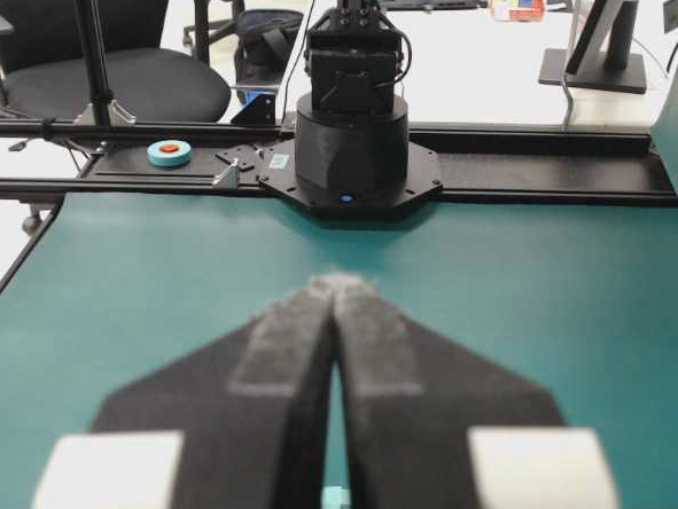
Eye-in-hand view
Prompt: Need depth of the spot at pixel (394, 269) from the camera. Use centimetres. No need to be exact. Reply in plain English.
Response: The spot at pixel (394, 269) appears at a camera distance of 73 centimetres.

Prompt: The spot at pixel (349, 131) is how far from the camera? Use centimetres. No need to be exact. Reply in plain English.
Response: Measured from the camera, the spot at pixel (349, 131) is 77 centimetres away.

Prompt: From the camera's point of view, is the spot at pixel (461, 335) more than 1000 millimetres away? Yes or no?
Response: no

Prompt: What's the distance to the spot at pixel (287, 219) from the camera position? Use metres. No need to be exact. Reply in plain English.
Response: From where the picture was taken, the spot at pixel (287, 219) is about 0.82 metres away.

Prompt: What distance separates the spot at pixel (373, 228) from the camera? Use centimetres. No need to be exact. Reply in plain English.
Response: Seen from the camera, the spot at pixel (373, 228) lies at a depth of 80 centimetres.

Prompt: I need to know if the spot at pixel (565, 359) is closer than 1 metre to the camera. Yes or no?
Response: yes

